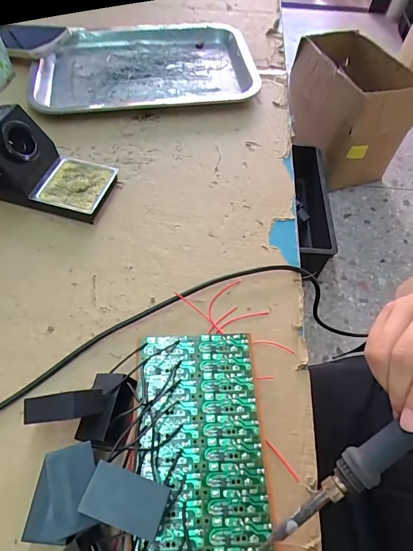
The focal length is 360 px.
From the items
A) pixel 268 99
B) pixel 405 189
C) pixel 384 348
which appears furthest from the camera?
pixel 405 189

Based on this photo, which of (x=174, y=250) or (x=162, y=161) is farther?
(x=162, y=161)

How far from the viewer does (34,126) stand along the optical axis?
14.75 inches

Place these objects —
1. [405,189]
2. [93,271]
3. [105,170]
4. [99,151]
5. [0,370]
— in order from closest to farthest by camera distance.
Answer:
1. [0,370]
2. [93,271]
3. [105,170]
4. [99,151]
5. [405,189]

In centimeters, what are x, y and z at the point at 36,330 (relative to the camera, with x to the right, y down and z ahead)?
(-14.8, 4.8, 31.7)

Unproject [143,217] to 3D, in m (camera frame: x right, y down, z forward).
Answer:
(-0.067, -0.062, 0.388)

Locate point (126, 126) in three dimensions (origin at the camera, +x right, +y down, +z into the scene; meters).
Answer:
(-0.105, -0.195, 0.475)

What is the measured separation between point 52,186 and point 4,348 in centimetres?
17.6

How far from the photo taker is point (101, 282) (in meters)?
0.345

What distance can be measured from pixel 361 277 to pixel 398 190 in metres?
0.503

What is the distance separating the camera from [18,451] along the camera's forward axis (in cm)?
26.6

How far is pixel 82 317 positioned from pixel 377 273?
3.830ft

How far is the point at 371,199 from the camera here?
142.9 cm

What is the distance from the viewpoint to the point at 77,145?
0.447 m

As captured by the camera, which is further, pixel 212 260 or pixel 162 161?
pixel 162 161

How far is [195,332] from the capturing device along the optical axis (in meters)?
0.325

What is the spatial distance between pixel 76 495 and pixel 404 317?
23.8 cm

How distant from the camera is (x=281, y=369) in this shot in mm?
306

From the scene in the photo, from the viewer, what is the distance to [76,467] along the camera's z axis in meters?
0.234

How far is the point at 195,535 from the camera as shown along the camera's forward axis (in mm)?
234

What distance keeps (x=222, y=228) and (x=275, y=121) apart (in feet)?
0.638

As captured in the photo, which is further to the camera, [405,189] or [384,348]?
[405,189]

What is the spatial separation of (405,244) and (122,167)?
123.3 centimetres
